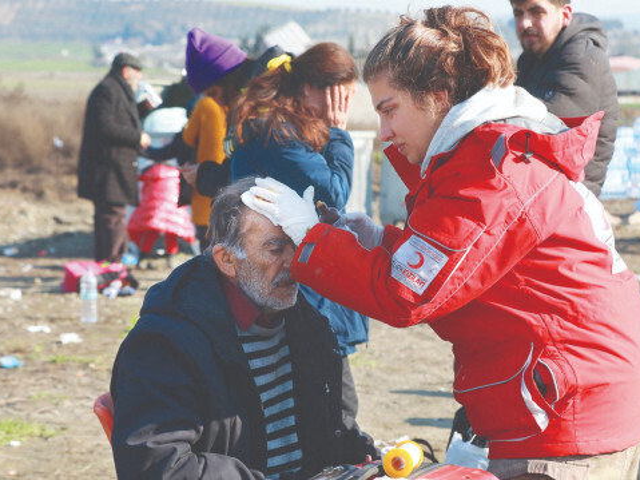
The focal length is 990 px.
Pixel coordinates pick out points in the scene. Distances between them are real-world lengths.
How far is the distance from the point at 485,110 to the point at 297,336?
3.11ft

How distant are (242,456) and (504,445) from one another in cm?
71

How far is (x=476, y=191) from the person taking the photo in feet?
7.12

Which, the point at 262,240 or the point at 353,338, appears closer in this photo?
the point at 262,240

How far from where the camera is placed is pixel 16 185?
17188 millimetres

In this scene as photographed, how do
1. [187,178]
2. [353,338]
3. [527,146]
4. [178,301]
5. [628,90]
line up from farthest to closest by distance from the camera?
[628,90] → [187,178] → [353,338] → [178,301] → [527,146]

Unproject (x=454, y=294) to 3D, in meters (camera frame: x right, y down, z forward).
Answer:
(0.30, 0.12, 2.20)

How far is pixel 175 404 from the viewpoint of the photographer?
2475 millimetres

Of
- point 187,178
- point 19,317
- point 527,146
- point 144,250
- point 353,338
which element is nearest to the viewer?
point 527,146

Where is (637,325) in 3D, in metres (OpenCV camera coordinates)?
(0.78, 0.21, 2.41)

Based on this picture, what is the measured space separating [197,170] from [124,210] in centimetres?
482

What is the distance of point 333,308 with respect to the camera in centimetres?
367

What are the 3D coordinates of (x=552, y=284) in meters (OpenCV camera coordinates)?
(0.53, 0.10, 2.24)

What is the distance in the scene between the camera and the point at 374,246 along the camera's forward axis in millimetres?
2526

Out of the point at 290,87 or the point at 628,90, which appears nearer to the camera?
the point at 290,87

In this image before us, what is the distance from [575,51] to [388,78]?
1.74 meters

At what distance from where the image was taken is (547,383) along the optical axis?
2253mm

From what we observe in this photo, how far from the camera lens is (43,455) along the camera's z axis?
16.5ft

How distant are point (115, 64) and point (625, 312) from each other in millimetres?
7925

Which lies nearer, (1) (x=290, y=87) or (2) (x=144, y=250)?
(1) (x=290, y=87)

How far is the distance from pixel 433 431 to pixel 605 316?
3283 millimetres

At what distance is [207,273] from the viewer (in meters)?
2.75

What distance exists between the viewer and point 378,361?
6.99 m
